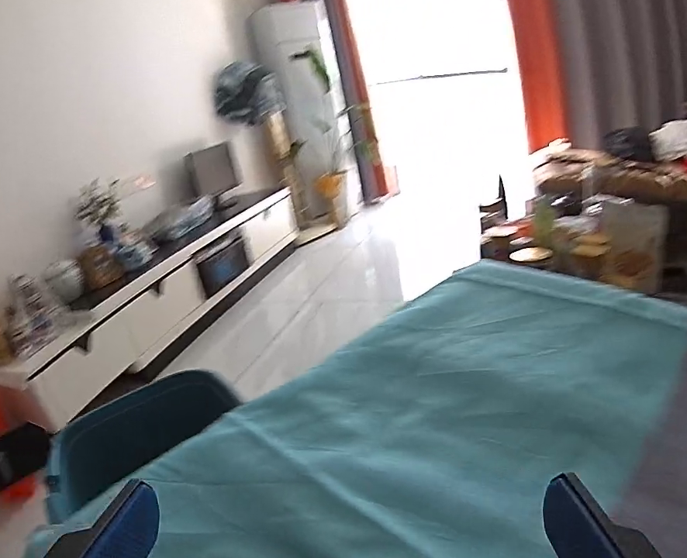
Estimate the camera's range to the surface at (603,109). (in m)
2.77 m
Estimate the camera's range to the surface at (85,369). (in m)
1.43 m
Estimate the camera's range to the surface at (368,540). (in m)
0.18 m
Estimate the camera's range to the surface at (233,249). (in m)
2.27 m
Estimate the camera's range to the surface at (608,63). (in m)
2.62 m
